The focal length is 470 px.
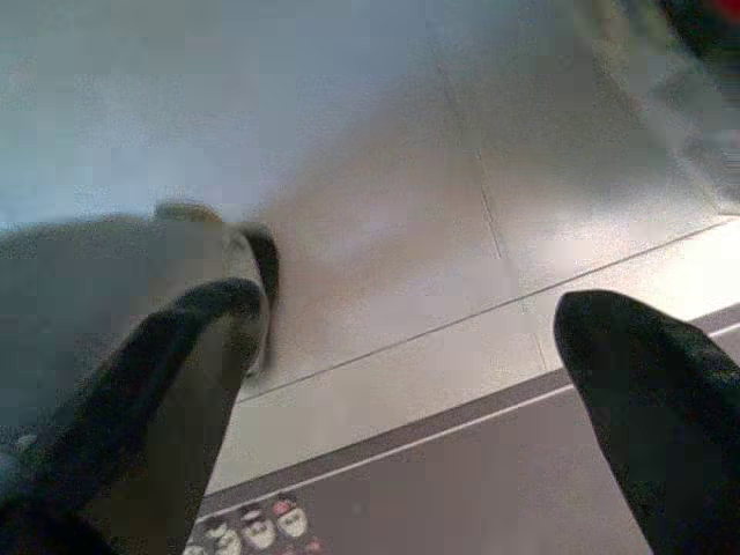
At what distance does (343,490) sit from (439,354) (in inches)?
9.26

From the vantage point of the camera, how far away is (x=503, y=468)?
656 millimetres

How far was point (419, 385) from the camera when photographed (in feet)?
2.10

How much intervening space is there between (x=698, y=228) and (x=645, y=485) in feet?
2.22

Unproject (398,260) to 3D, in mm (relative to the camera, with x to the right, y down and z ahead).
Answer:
(36, -14, 610)

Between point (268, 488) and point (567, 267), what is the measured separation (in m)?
0.51

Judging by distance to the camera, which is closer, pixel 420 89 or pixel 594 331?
pixel 594 331

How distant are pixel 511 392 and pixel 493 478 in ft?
0.42

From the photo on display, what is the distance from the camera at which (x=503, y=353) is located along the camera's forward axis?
2.096 feet

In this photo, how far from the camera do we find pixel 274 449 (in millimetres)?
638

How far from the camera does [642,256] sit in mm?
622

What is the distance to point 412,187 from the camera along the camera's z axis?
0.59 meters

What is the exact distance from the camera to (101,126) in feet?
1.81

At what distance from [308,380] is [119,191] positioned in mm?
337

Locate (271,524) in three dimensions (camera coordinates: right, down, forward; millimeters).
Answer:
(-139, 353, 650)

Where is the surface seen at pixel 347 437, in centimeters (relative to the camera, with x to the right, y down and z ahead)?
(-3.2, 22.9, 64.4)

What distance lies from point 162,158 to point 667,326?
589 mm

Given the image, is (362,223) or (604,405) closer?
(604,405)

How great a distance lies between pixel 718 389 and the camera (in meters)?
0.06

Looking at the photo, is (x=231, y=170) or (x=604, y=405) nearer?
(x=604, y=405)

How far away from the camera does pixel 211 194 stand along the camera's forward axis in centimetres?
57.5
